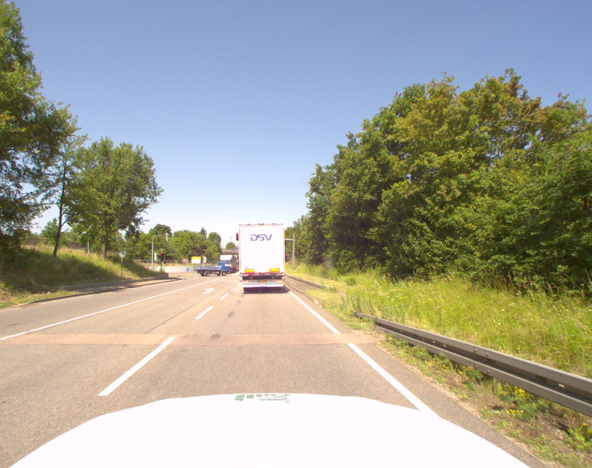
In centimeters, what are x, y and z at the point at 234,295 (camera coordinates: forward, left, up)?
(1772, 336, -327)

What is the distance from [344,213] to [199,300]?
1402 centimetres

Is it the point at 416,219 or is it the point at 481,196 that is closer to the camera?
the point at 481,196

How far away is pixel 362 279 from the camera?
68.5 feet

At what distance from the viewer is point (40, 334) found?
22.7ft

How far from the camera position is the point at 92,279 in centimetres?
2452

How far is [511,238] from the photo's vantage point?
9.65 m

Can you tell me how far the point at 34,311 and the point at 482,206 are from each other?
16.1 m

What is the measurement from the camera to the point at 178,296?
56.0ft

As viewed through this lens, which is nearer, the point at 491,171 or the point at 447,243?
the point at 491,171

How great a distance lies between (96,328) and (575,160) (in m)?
11.6

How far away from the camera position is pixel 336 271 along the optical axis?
25.9m

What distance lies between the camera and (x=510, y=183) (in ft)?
38.4

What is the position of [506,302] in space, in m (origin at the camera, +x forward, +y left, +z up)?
(7.80, -4.47, -1.50)

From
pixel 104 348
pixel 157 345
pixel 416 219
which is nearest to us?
pixel 104 348

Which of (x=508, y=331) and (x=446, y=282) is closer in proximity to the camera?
(x=508, y=331)

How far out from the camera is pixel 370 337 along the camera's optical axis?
23.5ft

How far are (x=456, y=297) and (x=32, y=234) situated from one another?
22611 mm

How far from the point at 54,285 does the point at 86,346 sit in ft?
48.1

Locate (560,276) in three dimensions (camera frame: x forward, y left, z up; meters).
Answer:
(9.10, -6.42, -1.07)

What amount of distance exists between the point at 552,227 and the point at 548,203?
7.37 feet

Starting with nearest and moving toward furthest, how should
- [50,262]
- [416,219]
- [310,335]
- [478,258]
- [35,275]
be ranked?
1. [310,335]
2. [478,258]
3. [416,219]
4. [35,275]
5. [50,262]

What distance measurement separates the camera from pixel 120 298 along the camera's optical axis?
15.6 m
